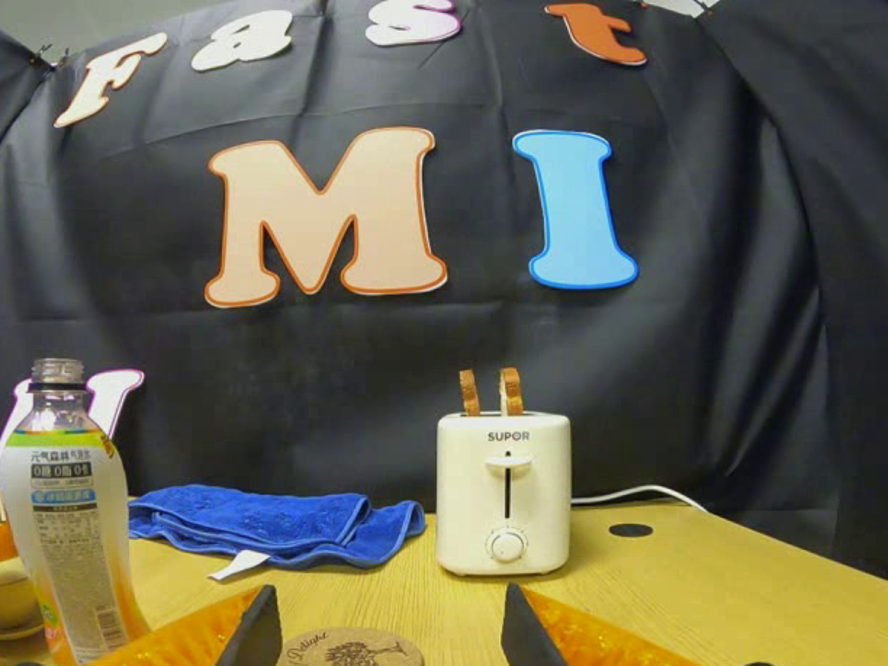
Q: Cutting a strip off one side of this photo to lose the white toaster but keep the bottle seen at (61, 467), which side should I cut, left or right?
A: right
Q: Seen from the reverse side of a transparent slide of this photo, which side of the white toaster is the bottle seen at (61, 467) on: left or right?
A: right
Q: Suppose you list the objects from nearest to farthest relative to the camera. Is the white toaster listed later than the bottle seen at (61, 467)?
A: yes
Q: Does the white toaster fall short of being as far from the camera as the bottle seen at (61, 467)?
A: no
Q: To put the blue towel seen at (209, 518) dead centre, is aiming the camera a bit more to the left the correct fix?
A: yes
